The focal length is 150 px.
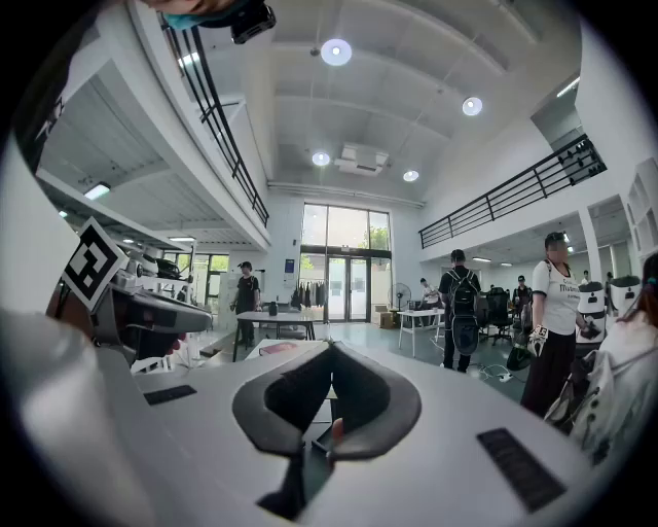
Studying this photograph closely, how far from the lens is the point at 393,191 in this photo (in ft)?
19.002

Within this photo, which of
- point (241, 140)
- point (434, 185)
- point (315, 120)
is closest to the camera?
point (241, 140)

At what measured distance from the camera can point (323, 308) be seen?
5141mm

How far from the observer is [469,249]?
12.402 feet

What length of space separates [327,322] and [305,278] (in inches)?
65.18

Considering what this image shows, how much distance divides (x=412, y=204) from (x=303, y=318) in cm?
614.7

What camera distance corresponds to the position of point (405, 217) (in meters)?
6.040

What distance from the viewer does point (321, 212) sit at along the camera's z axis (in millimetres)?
5731

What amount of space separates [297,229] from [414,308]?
477.8 cm

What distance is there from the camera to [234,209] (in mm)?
2463

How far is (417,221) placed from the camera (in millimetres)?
6103

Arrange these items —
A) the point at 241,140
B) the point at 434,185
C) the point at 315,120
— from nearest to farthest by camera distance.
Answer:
the point at 241,140 → the point at 315,120 → the point at 434,185

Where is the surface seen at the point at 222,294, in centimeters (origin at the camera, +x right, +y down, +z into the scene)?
(-333.6, 89.8, 403.3)

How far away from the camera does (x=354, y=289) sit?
18.050ft

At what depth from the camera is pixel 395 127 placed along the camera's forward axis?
3637 millimetres

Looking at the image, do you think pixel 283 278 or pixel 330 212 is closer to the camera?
pixel 283 278

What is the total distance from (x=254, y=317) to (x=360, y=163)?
4718mm

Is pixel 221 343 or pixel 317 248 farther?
pixel 317 248

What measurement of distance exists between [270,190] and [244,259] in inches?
105.39

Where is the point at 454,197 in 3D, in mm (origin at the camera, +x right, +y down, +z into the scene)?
(3997, -2246, 4165)

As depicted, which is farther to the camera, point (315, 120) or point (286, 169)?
point (286, 169)

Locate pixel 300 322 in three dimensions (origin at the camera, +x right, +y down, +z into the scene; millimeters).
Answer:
(-466, 805, 2067)

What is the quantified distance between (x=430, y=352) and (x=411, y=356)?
44.2 cm
